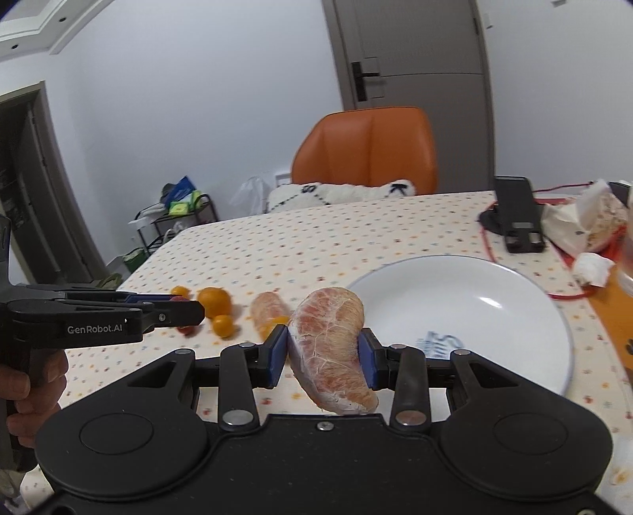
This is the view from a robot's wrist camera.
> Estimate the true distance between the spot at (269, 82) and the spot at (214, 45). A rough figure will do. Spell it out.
forty-seven centimetres
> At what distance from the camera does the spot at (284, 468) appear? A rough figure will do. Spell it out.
four centimetres
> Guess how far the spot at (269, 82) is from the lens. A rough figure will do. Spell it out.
one hundred fifty centimetres
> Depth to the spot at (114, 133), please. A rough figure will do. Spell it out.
one hundred seventy-four centimetres
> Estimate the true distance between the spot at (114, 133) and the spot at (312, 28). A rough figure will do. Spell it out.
one hundred sixty-eight centimetres
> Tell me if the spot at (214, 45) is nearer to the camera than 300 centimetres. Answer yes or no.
yes
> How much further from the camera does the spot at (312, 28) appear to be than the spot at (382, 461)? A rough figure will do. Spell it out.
one hundred twenty-five centimetres
